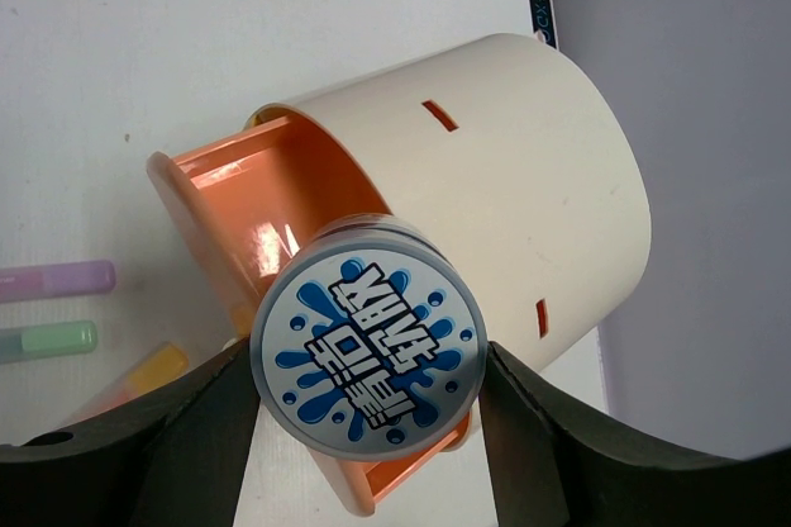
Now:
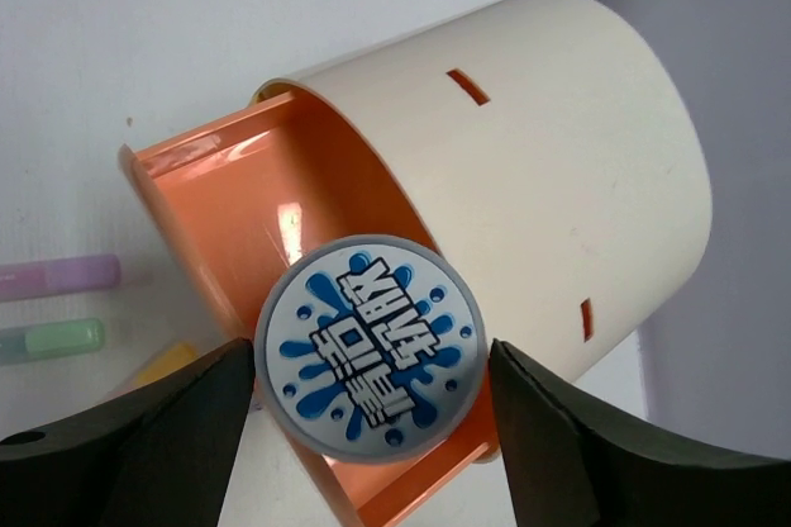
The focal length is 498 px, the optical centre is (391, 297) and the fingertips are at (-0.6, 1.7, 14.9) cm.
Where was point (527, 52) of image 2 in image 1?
[490, 88]
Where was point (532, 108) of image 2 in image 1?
[494, 135]
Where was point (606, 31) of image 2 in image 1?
[559, 71]
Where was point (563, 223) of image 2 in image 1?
[521, 234]
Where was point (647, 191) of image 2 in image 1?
[594, 209]
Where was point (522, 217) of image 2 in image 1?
[486, 228]
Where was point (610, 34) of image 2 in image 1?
[562, 74]
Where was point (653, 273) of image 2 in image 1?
[602, 279]
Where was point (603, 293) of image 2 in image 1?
[557, 295]
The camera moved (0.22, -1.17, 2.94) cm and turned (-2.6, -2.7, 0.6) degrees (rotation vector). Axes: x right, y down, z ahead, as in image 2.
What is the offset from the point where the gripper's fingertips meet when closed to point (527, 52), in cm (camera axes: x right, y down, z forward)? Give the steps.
Same point in image 1: (490, 88)
Lens distortion: small, but the parallax is too slight for a reliable depth
Depth by eye ~ 21.6 cm
Right of the camera = (x - centre x) * depth / focal length = (527 - 391) * 21.6 / 498 = 5.9 cm
Down from the camera = (y - centre y) * depth / focal length = (52 - 297) * 21.6 / 498 = -10.6 cm
Offset = (right, down, depth) - fingertips = (5.9, -10.6, 21.6) - (-0.6, 1.7, 14.9) = (6.5, -12.3, 6.7) cm
If I closed now, would that point be between the fingertips? no
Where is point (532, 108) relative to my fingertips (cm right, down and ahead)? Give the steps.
Same point in image 1: (494, 135)
Lens distortion: small
With the camera's turn undone = (494, 135) rotated by (2.6, 2.7, -0.6) degrees = (519, 106)
Disparity in x = 519 - 532 = -13 px
Pixels from centre = 519 - 391 = 128 px
Depth = (focal length * move right - pixels from centre * move ahead) / disparity = (498 * 0.22 - 128 * 2.94) / (-13) = (109.56 - 376.32) / (-13) = -266.76 / (-13) = 20.5 cm
Right of the camera = (x - centre x) * depth / focal length = (532 - 391) * 20.5 / 498 = 5.8 cm
Down from the camera = (y - centre y) * depth / focal length = (108 - 297) * 20.5 / 498 = -7.8 cm
Offset = (right, down, depth) - fingertips = (5.8, -7.8, 20.5) - (-0.6, 1.7, 14.9) = (6.4, -9.5, 5.6) cm
If I closed now, would that point be between the fingertips? no
